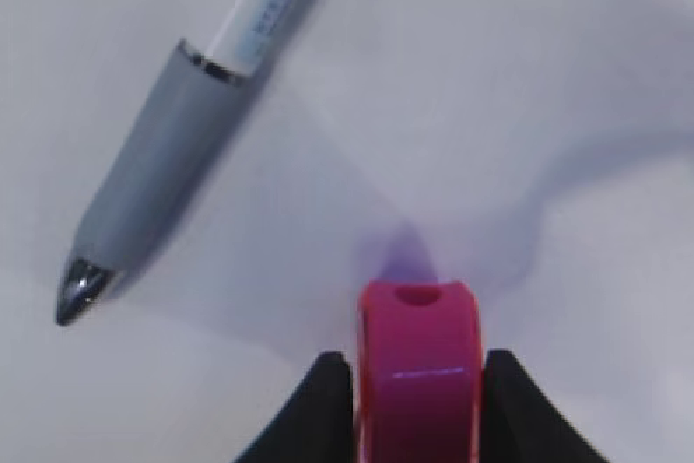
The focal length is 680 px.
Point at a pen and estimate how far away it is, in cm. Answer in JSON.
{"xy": [176, 172], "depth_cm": 11.3}
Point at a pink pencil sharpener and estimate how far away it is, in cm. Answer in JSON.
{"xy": [417, 409], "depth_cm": 10.4}
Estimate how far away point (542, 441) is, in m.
0.087
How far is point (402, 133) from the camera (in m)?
0.122
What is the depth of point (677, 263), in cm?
13.7
